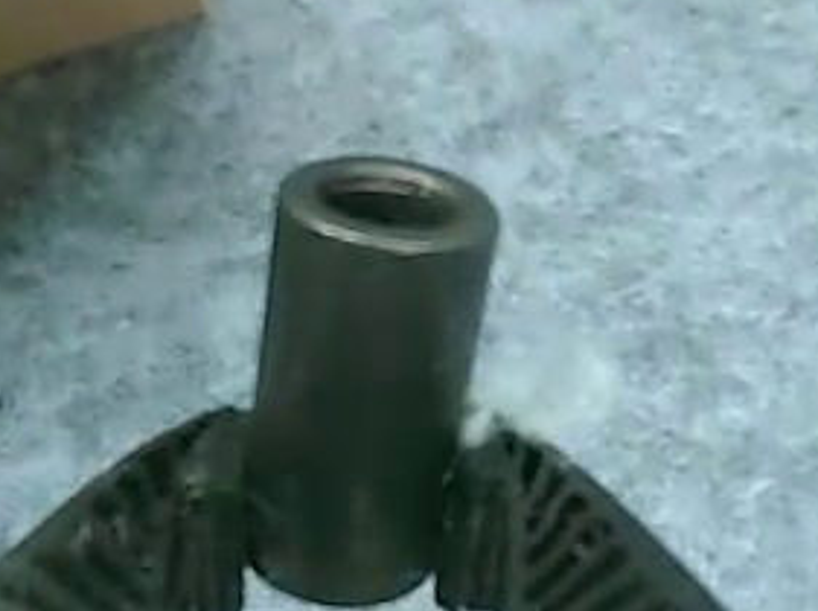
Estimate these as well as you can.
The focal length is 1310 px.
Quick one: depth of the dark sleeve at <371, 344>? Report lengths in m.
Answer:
About 0.104 meters
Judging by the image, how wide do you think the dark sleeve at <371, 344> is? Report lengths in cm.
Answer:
About 1.8 centimeters
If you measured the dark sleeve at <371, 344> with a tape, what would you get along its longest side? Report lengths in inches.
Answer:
About 1.5 inches
